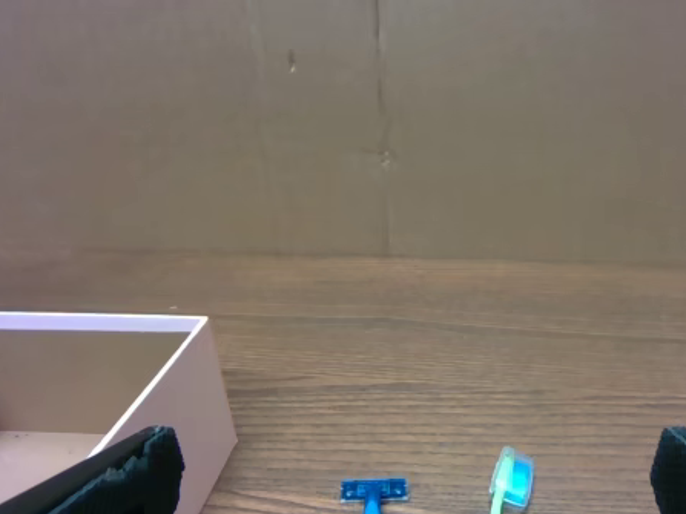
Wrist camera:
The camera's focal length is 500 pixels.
fingers to the box seen at (48, 382) how far
(Unit: centimeters) A rough figure will do.

36 centimetres

